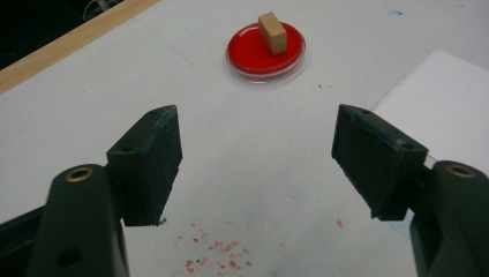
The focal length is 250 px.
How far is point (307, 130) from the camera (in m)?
0.209
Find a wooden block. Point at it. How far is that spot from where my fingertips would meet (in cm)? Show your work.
Where the fingertips would meet: at (255, 127), depth ≈ 10.8 cm
Wooden block: at (272, 30), depth ≈ 22.5 cm
Forward = object depth - fingertip depth = 22.5 - 10.8 = 11.7 cm
Right of the fingertips ≈ 2.1 cm
Down from the fingertips ≈ -9.3 cm
Straight-line distance = √(forward² + right² + down²) = √(11.7² + 2.1² + (-9.3)²) = 15.1 cm
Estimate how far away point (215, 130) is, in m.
0.224
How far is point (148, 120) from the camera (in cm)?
9.4
